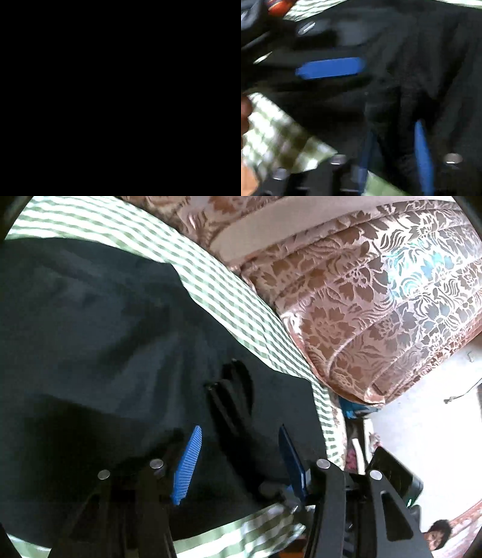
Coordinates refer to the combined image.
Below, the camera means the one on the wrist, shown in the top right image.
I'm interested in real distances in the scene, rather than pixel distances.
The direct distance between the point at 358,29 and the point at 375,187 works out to 20.1 cm.
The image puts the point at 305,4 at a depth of 57.8 cm.
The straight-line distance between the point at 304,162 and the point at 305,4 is 56.0 cm.
